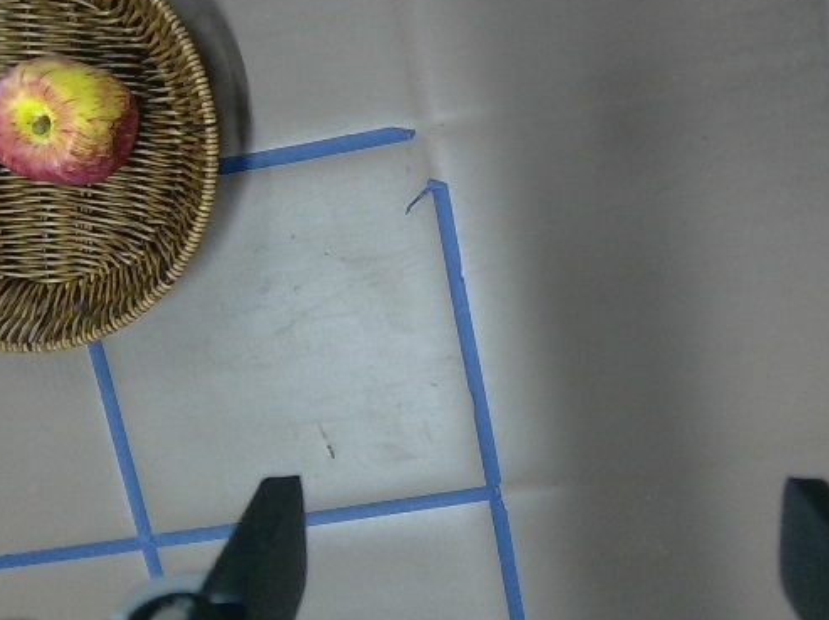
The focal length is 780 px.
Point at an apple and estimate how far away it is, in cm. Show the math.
Position in the image: (64, 121)
Opposite edges: (45, 179), (78, 63)
Span in the image = sqrt((78 - 45)^2 + (179 - 63)^2) = 121 px
Physical span: about 6.6 cm
Depth = focal length * physical span / span in the image = 780 * 6.6 / 121 = 42.5 cm
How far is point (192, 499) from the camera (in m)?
0.517
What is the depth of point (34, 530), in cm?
52.6
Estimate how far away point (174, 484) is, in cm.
51.6
